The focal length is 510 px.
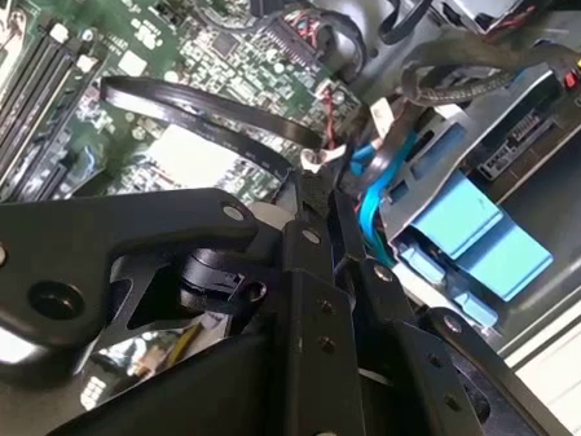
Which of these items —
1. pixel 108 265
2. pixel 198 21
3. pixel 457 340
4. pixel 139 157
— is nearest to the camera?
pixel 108 265

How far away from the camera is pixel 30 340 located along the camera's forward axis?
63 mm

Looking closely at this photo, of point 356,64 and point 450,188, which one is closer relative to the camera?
point 450,188

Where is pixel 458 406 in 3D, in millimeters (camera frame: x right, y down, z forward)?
(27, 30, 80)

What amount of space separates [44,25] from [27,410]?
29.9 centimetres

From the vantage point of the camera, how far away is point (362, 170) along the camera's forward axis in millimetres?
238

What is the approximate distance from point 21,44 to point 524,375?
0.428 metres

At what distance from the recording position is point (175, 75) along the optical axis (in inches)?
12.24

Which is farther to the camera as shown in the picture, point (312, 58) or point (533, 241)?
point (312, 58)

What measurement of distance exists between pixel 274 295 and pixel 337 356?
0.023 metres

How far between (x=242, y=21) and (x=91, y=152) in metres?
0.126

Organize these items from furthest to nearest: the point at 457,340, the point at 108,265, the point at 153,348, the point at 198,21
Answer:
1. the point at 153,348
2. the point at 198,21
3. the point at 457,340
4. the point at 108,265

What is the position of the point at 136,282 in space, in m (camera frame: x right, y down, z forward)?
(-0.029, 0.012, 0.095)

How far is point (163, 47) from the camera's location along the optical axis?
30.7 cm

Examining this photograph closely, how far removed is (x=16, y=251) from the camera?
7.2cm

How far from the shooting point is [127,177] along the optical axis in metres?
0.338

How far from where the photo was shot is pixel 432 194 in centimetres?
19.3

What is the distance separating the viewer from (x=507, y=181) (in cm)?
19.2

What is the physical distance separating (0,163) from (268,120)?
22.0cm

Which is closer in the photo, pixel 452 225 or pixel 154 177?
pixel 452 225

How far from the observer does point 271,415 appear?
0.230 feet

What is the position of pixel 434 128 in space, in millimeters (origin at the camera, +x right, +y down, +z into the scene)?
(68, -42, 241)

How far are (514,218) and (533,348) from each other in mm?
84
